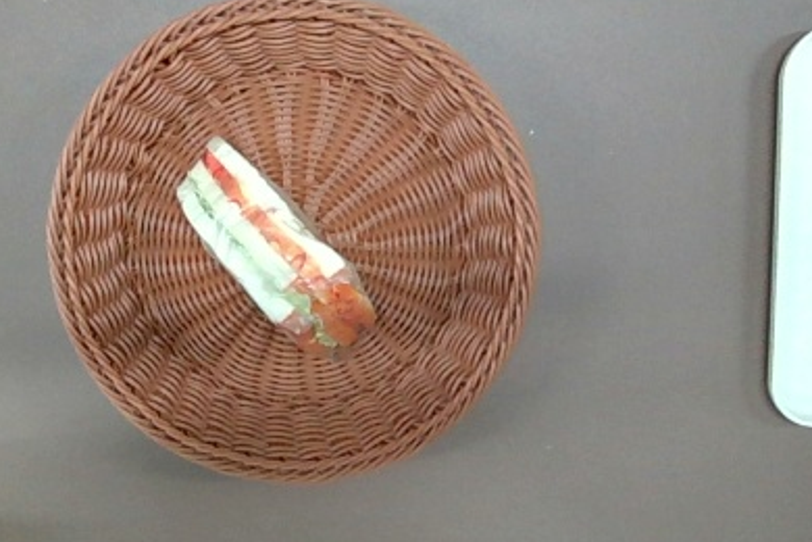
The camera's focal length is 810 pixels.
Suppose a robot must pull the sandwich, not push it, so it lines up with the image centre. Which side of the sandwich should the gripper hold, right or left?
Answer: Right.
Because of the sandwich, which side of the frame is the safe lane, right or left?
Answer: Right.
Is the arm less likely to bump nearby things while moving the sandwich than while moving the basket at <115, 297>?
Answer: Yes.
